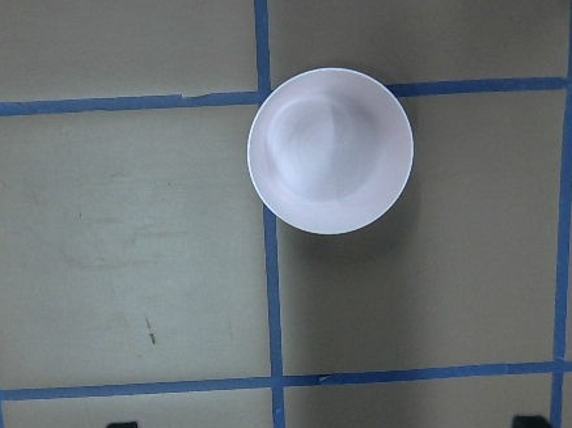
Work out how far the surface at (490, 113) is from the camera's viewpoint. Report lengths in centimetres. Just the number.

47.5

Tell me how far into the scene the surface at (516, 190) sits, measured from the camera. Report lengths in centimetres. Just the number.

48.8

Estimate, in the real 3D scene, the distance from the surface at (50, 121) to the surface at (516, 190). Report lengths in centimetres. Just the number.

37.0

